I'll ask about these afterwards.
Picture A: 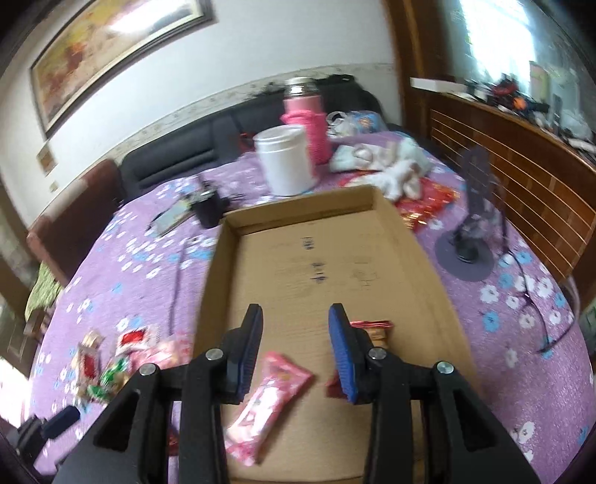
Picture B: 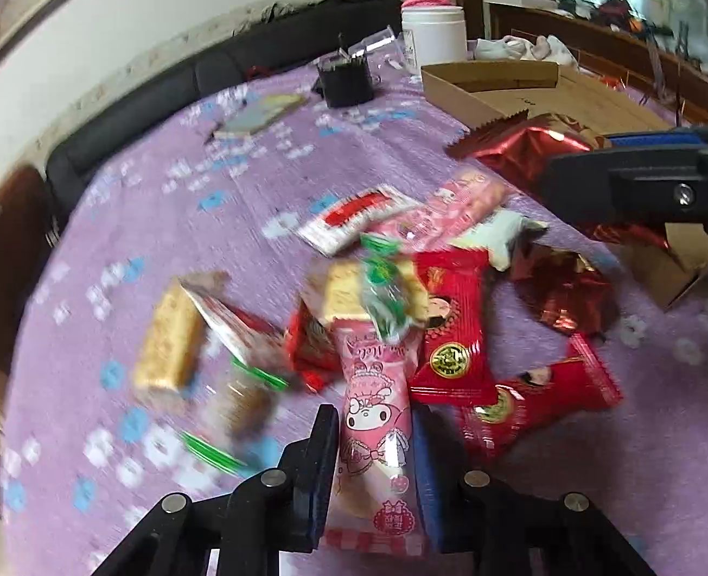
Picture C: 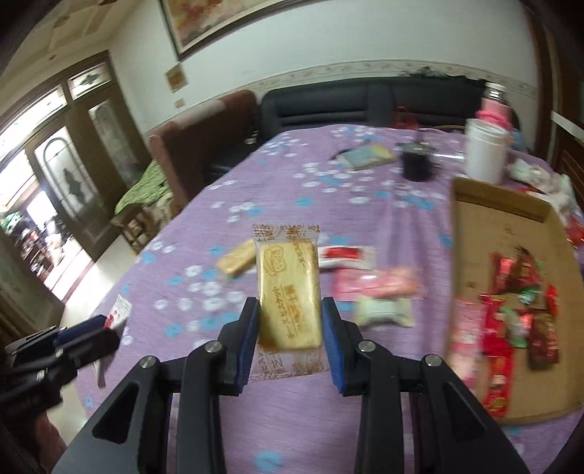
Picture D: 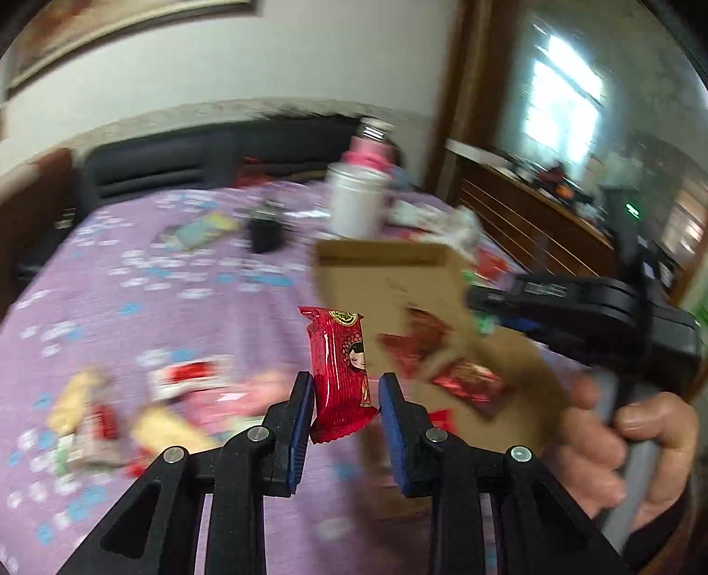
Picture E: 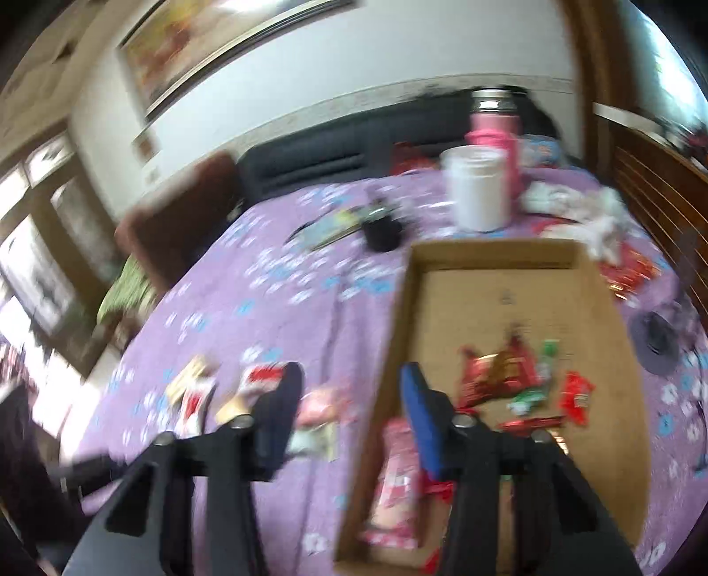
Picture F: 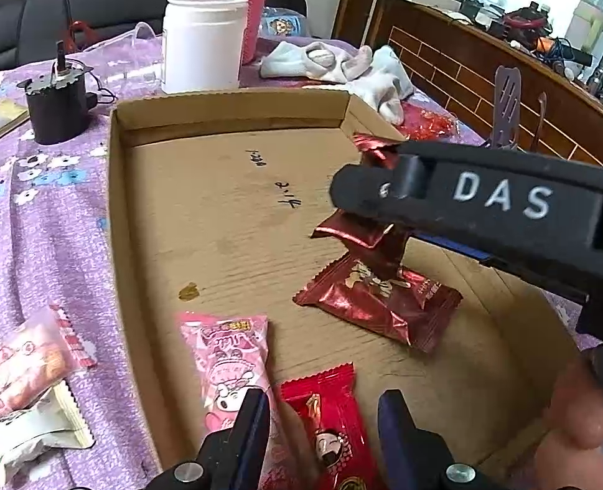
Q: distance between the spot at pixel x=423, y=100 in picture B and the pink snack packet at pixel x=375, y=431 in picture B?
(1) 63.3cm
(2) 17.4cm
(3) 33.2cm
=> (3) 33.2cm
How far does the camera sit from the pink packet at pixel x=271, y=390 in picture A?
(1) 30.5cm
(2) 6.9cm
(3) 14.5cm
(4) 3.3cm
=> (3) 14.5cm
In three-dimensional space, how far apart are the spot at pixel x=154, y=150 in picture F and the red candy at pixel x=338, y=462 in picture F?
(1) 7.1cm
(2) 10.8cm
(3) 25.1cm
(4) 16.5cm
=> (3) 25.1cm
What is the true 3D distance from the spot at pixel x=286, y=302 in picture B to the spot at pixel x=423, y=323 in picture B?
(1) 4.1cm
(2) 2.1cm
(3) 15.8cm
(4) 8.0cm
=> (4) 8.0cm
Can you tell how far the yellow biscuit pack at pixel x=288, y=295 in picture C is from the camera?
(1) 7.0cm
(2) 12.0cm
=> (2) 12.0cm
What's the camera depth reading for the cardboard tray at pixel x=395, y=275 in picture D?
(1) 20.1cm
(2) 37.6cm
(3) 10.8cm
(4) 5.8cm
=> (2) 37.6cm
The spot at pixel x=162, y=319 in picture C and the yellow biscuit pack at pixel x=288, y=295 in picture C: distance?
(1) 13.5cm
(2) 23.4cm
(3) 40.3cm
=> (2) 23.4cm
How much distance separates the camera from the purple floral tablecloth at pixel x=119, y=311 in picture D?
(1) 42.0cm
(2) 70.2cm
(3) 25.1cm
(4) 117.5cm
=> (3) 25.1cm
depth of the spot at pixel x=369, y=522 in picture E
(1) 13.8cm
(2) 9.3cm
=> (1) 13.8cm
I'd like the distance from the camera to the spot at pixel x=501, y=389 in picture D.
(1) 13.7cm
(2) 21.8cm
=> (2) 21.8cm
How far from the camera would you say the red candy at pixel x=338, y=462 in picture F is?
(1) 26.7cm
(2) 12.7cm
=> (2) 12.7cm
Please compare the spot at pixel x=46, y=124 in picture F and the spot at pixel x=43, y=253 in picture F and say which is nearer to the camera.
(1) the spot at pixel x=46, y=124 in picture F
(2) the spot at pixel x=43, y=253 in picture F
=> (2) the spot at pixel x=43, y=253 in picture F
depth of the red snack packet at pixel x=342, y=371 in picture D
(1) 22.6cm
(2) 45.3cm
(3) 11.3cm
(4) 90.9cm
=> (3) 11.3cm
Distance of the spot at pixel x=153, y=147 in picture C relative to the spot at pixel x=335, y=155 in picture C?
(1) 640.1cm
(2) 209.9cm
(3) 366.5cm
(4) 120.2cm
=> (4) 120.2cm
